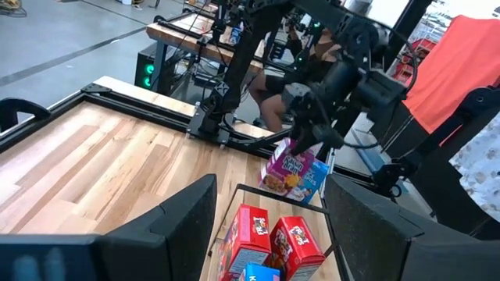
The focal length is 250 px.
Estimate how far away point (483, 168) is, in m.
2.046
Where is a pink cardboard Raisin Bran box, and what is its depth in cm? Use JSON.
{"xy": [285, 168], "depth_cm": 56.0}
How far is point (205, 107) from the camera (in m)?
0.741
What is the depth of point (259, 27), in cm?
58.1
